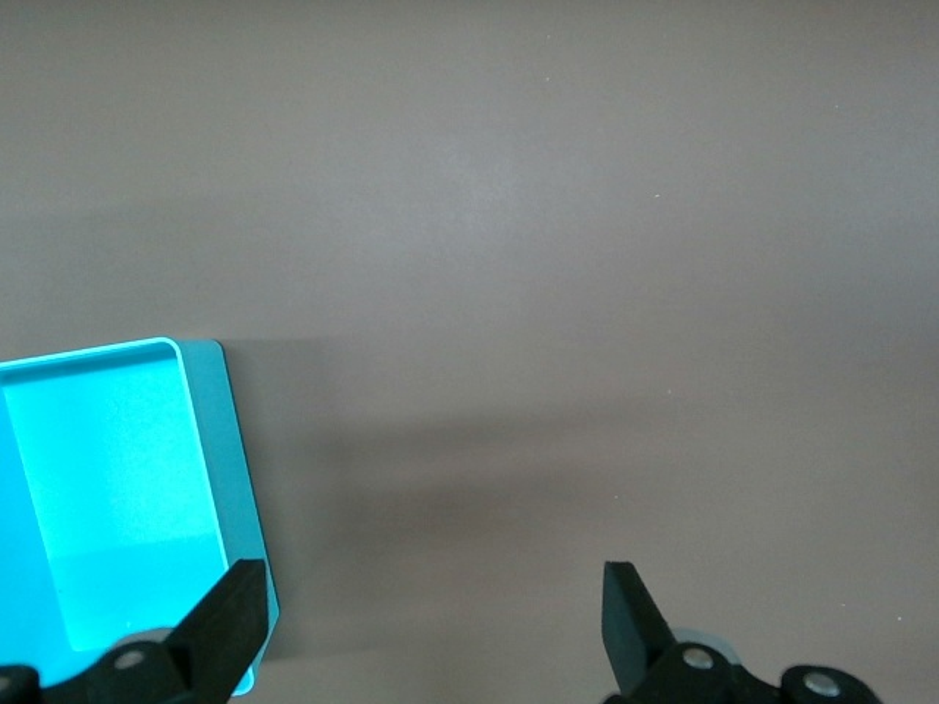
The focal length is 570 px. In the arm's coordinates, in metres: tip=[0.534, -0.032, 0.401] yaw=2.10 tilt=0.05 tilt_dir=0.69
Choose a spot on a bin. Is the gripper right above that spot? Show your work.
Bin: at (220, 470)
Going straight down, the gripper lands at: (460, 363)
Offset right in the image ≈ -0.215 m
Offset up in the image ≈ -0.082 m
Image right, in the arm's axes = (cos(yaw), sin(yaw)) = (cos(2.10), sin(2.10)) = (-0.505, 0.863)
Image up, in the arm's axes = (-sin(yaw), cos(yaw)) = (-0.863, -0.505)
Move = offset right × image right + offset up × image up = -0.215 × (-0.505, 0.863) + (-0.082) × (-0.863, -0.505) = (0.179, -0.144) m
New position = tip + move = (0.534, -0.032) + (0.179, -0.144) = (0.713, -0.176) m
Length of the move = √(0.179² + (-0.144)²) = 0.230 m
Lined up (within 0.02 m)? 0.230 ≥ 0.02, so no
